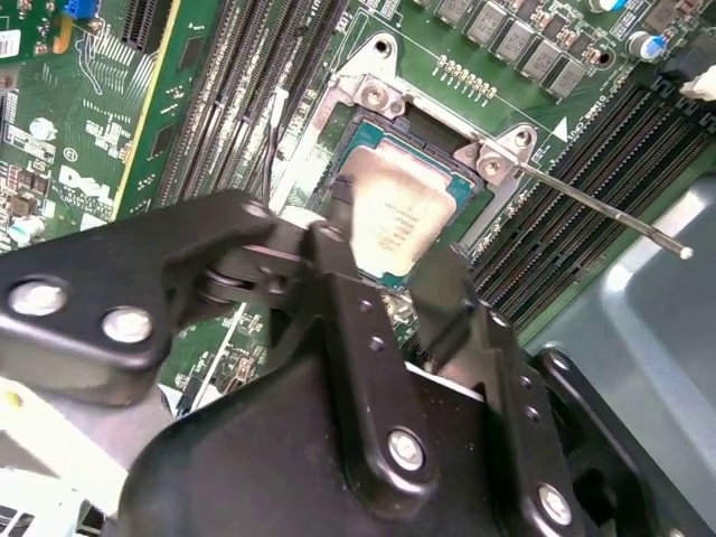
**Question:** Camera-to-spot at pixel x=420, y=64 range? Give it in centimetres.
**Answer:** 14.0 cm.

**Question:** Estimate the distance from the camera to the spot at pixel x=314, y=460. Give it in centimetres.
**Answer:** 6.1 cm.

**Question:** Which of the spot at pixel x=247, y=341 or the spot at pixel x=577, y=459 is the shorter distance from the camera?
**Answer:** The spot at pixel x=577, y=459.

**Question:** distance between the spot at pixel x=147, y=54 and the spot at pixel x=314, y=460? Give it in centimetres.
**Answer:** 13.7 cm.

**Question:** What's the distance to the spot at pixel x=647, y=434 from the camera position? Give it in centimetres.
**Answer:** 13.4 cm.

